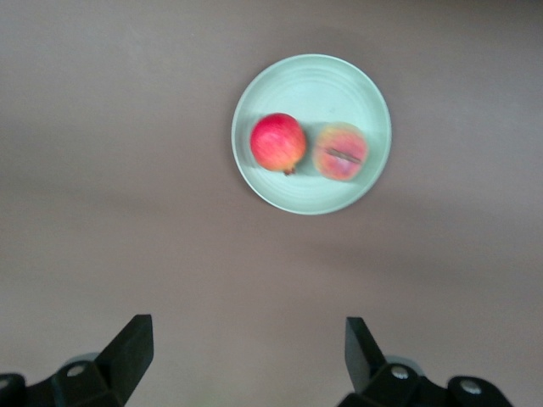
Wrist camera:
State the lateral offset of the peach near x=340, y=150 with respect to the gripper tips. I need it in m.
0.102 m to the right
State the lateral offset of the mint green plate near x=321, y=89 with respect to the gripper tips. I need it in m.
0.082 m to the right
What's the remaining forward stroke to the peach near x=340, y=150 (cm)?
28.2 cm
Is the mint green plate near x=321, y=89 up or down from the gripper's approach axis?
up
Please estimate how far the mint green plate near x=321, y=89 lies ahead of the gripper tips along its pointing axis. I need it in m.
0.331 m
